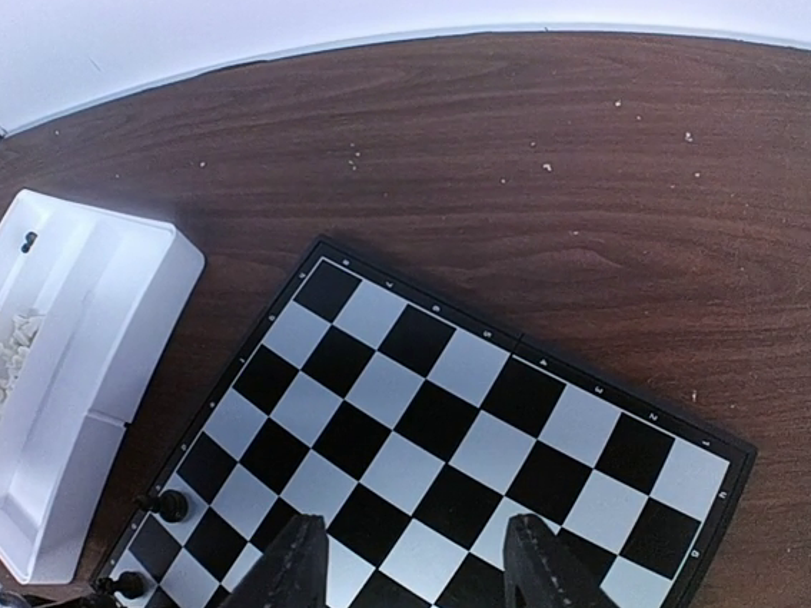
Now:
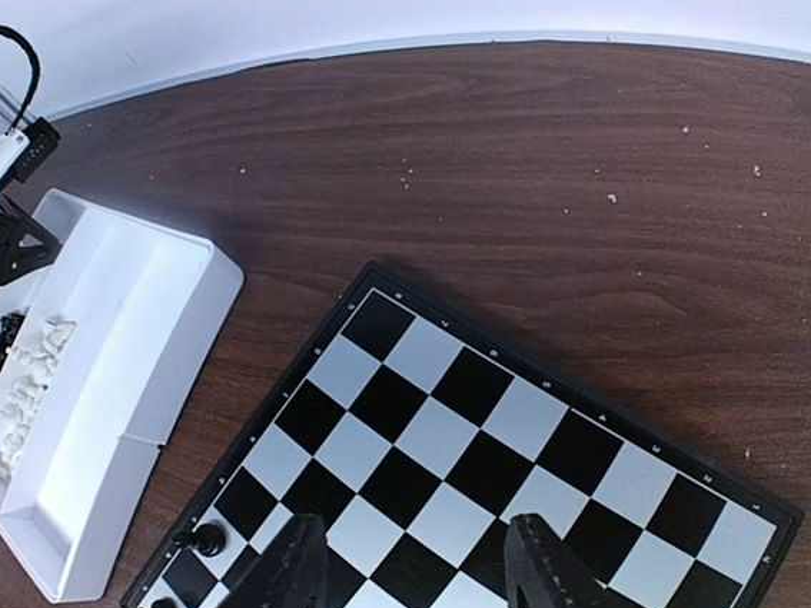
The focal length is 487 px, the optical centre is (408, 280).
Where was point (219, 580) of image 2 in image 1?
[183, 546]
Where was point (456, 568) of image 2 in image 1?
[410, 516]
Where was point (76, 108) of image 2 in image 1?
[46, 117]
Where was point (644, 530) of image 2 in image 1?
[593, 469]
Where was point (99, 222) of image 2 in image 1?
[69, 217]
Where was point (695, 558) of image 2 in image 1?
[649, 496]
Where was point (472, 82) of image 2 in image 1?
[416, 72]
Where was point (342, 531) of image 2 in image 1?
[298, 486]
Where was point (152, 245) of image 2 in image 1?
[118, 236]
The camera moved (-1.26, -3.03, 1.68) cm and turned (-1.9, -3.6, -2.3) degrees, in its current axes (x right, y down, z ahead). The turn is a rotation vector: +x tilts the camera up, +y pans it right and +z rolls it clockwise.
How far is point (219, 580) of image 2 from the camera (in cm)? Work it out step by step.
Match in image 1: (183, 546)
Lens distortion: too large to triangulate
Depth by eye ≈ 22.2 cm
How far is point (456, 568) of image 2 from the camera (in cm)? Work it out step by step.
Match in image 1: (410, 516)
Lens distortion: too large to triangulate
Depth by eye ≈ 20.2 cm
